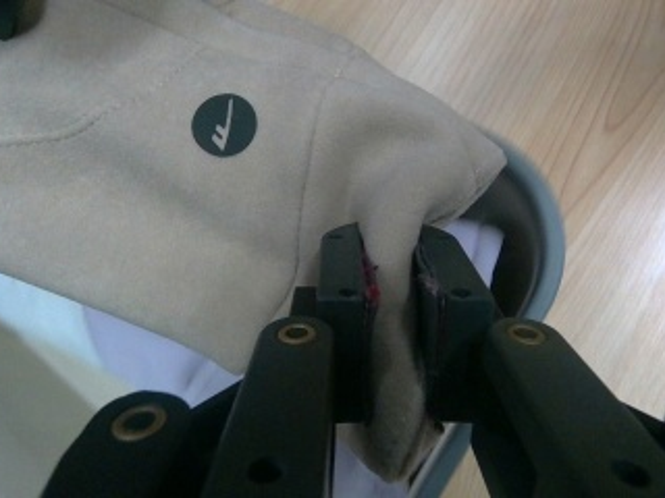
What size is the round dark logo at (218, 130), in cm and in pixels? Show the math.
Real span ≈ 2.1 cm
Opposite edges: (202, 147), (247, 102)
Span in pixels = √((247 − 202)² + (147 − 102)²) = 64 px
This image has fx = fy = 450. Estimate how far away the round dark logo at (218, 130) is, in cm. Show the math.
Distance from the camera = focal length × real span / span in pixels = 450 × 2.1 / 64 = 14.8 cm
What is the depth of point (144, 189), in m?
0.14
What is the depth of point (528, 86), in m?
0.22
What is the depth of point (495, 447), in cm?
7.1
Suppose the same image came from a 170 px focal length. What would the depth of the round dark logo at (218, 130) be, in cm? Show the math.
Distance from the camera = focal length × real span / span in pixels = 170 × 2.1 / 64 = 5.6 cm
